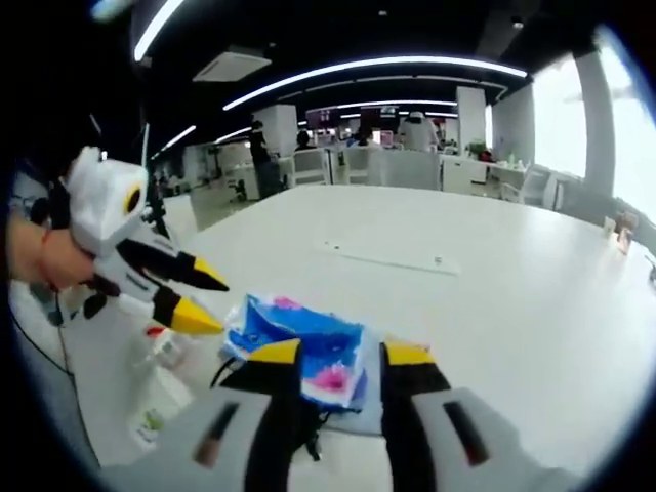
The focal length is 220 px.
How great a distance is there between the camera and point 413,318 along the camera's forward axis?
254 millimetres

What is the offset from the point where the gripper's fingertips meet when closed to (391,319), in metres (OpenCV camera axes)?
(0.057, 0.033, 0.130)

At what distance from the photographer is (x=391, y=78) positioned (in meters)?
3.587

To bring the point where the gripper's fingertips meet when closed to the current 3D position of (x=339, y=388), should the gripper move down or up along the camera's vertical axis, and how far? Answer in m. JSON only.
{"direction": "down", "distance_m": 0.061}

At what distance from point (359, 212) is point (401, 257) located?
0.276 meters

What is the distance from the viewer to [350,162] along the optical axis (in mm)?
2464

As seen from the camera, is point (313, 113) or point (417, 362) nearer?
point (417, 362)

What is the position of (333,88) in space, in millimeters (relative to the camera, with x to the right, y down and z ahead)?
(-96, -4144, 4385)

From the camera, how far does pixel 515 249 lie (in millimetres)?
363

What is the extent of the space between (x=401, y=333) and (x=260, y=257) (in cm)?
31.7

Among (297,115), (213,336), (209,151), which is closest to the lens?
(213,336)

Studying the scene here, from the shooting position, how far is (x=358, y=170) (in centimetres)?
240.7

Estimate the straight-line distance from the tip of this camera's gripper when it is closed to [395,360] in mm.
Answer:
48

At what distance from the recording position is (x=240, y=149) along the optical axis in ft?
15.702

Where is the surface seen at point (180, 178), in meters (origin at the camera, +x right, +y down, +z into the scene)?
(-3.935, -1.785, 4.129)

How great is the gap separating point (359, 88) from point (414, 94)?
1.409 metres

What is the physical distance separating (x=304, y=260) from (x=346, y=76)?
5185 millimetres

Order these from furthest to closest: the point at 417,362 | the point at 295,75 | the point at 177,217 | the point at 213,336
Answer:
the point at 295,75 → the point at 177,217 → the point at 213,336 → the point at 417,362

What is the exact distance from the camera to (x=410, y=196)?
2.471 feet

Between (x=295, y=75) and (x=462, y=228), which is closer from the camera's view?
(x=462, y=228)

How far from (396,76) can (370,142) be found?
3031 millimetres

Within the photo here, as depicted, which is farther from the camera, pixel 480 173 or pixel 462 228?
pixel 480 173

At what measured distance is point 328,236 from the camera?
1.615 ft

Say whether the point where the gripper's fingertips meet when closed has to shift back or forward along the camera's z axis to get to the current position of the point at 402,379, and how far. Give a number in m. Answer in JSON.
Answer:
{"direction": "back", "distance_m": 0.060}

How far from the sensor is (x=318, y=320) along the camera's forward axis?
21.9cm

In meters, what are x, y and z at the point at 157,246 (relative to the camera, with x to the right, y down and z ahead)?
(-0.178, -0.003, 0.157)

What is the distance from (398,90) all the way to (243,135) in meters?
4.180
